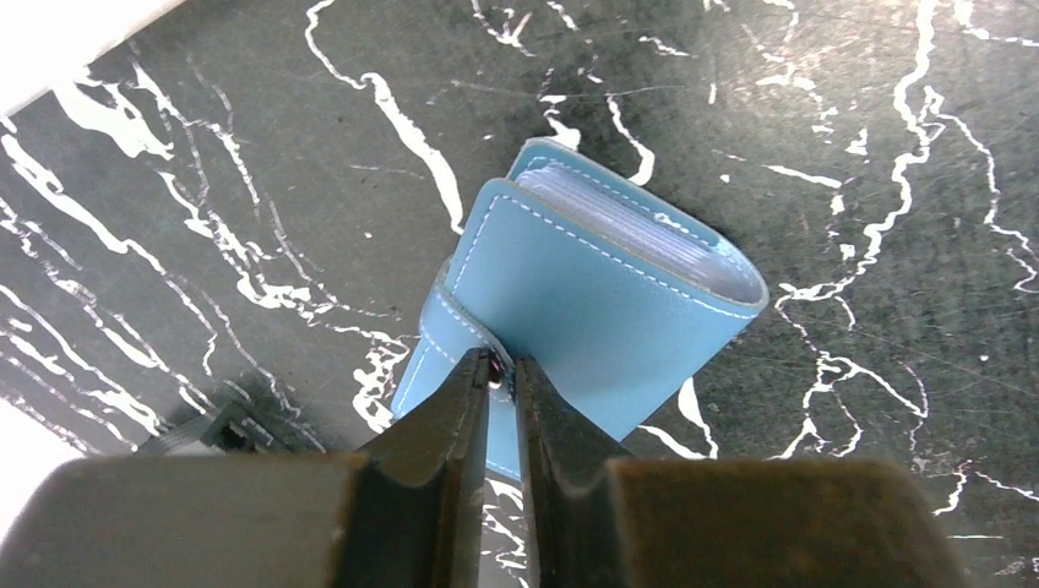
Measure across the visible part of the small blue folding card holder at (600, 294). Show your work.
Real span: about 7.1 cm
Opposite edges: (445, 262), (678, 388)
Span in the image = sqrt((678 - 445)^2 + (388 - 262)^2) = 265 px
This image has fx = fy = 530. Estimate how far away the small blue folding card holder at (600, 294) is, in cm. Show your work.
Depth = focal length * real span / span in the image = 530 * 7.1 / 265 = 14.2 cm
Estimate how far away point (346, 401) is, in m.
0.234
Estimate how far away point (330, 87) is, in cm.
14.5
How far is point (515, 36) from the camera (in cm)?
12.6
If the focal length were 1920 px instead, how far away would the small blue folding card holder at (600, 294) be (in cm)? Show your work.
Depth = focal length * real span / span in the image = 1920 * 7.1 / 265 = 51.4 cm
